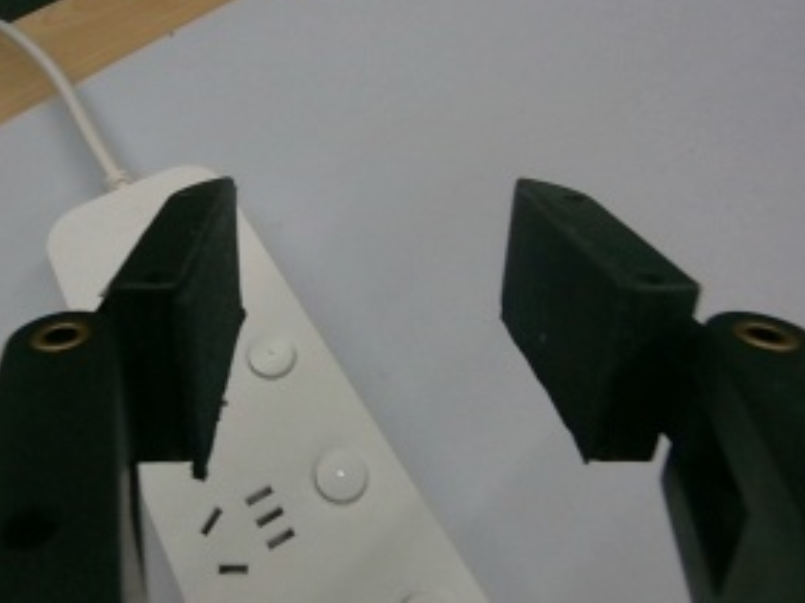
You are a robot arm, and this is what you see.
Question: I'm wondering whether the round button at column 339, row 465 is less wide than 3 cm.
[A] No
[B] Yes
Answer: [B] Yes

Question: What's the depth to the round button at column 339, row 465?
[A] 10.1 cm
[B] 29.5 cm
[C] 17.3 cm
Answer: [C] 17.3 cm

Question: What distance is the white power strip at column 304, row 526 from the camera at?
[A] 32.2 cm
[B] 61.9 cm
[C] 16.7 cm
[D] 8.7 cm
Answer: [C] 16.7 cm

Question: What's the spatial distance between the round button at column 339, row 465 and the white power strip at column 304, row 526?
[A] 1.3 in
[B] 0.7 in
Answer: [B] 0.7 in

